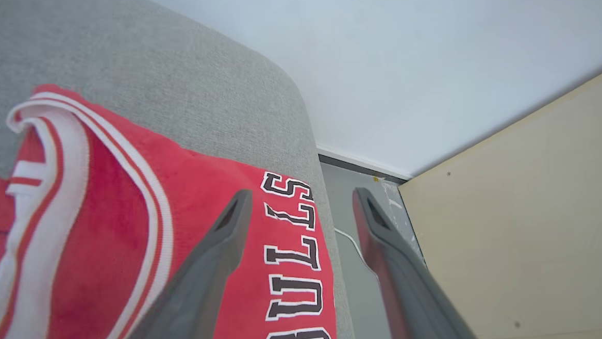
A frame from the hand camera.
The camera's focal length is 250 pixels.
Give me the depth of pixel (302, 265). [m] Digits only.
0.187
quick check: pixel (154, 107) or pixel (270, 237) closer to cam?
pixel (270, 237)
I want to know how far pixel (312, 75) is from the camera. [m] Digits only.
0.553
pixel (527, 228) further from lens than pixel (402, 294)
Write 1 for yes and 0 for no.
1
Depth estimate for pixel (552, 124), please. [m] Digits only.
0.628
